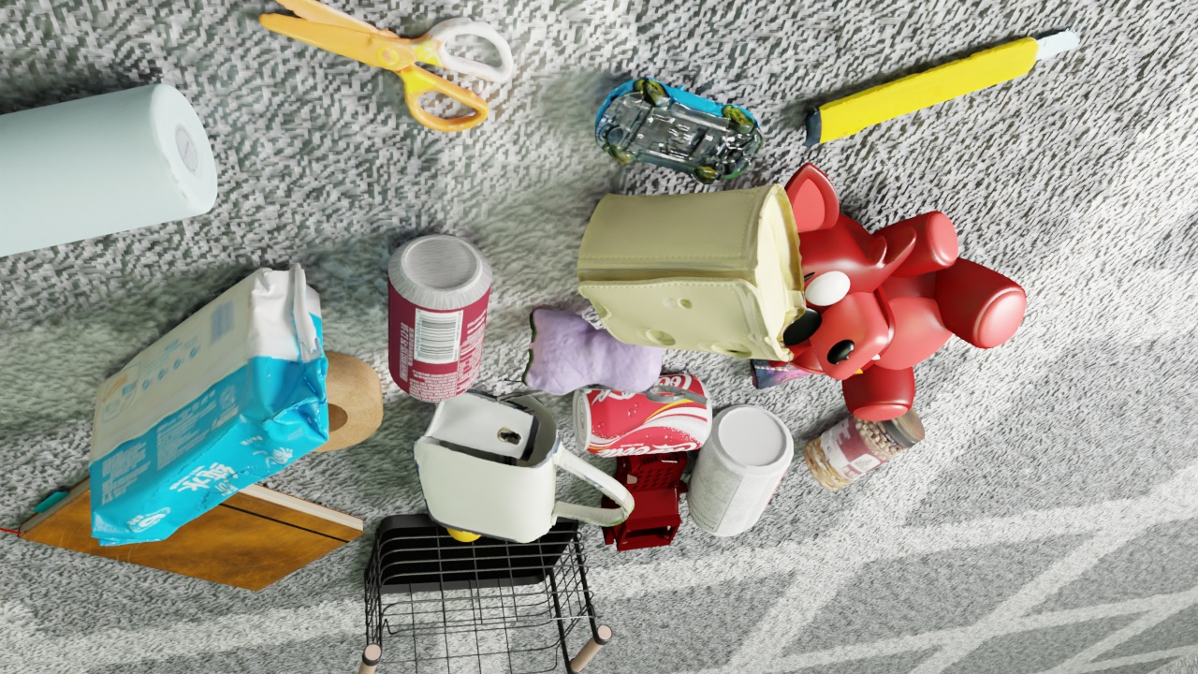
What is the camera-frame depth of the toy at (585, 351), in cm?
61.6
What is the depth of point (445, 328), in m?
0.533
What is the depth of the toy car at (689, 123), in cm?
49.3
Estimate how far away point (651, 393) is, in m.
0.633
